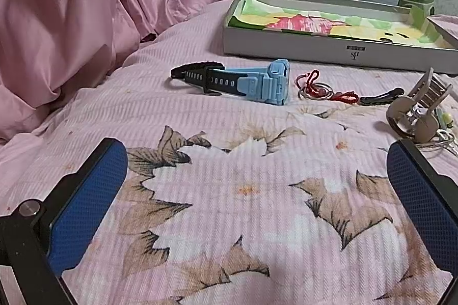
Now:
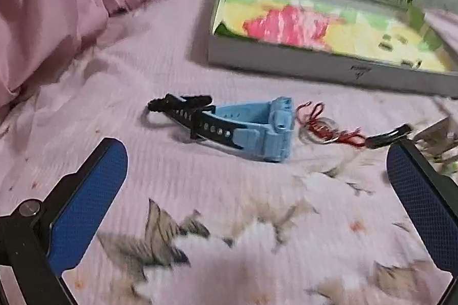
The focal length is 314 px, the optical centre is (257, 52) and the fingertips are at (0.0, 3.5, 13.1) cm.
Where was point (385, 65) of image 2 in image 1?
[378, 43]
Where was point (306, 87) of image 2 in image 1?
[308, 67]
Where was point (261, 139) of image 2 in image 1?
[259, 84]
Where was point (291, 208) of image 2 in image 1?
[282, 131]
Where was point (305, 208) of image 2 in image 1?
[294, 131]
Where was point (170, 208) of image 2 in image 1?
[182, 130]
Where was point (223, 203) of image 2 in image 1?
[225, 127]
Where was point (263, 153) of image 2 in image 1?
[261, 97]
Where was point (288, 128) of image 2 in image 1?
[281, 74]
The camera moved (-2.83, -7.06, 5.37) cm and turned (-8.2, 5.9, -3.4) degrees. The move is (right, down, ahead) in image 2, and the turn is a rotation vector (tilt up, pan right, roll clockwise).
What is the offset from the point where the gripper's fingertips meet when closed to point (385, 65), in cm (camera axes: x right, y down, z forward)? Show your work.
In image 1: (378, 43)
Lens distortion: small
Without the rotation = (378, 43) rotated by (8.2, -5.9, 3.4) degrees = (345, 5)
Shift in y = 5 - 65 = -60 px
Pixels from centre = 5 - 52 = -47 px
Depth = (focal length * move down - pixels from centre * move ahead) / shift = (314 * (-7.06) - (-47) * 5.37) / (-60) = (-2216.84 - (-252.39)) / (-60) = -1964.45 / (-60) = 32.7 cm
Right of the camera: about 14.2 cm
Down from the camera: about 1.5 cm
Offset = (right, down, depth) - fingertips = (14.2, 1.5, 32.7) - (0.0, 3.5, 13.1) = (14.2, -2.0, 19.6) cm
Would the fingertips close on that exact spot? no
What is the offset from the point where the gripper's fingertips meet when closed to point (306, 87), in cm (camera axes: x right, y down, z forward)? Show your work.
In image 1: (308, 67)
Lens distortion: small
Without the rotation = (308, 67) rotated by (8.2, -5.9, 3.4) degrees = (276, 24)
Shift in y = 24 - 87 = -63 px
Pixels from centre = 24 - 52 = -28 px
Depth = (focal length * move down - pixels from centre * move ahead) / shift = (314 * (-7.06) - (-28) * 5.37) / (-63) = (-2216.84 - (-150.36)) / (-63) = -2066.48 / (-63) = 32.8 cm
Right of the camera = (x - centre x) * depth / focal length = (306 - 257) * 32.8 / 314 = 5.1 cm
Down from the camera = (y - centre y) * depth / focal length = (87 - 52) * 32.8 / 314 = 3.7 cm
Offset = (right, down, depth) - fingertips = (5.1, 3.7, 32.8) - (0.0, 3.5, 13.1) = (5.1, 0.2, 19.7) cm
Would the fingertips close on that exact spot? no
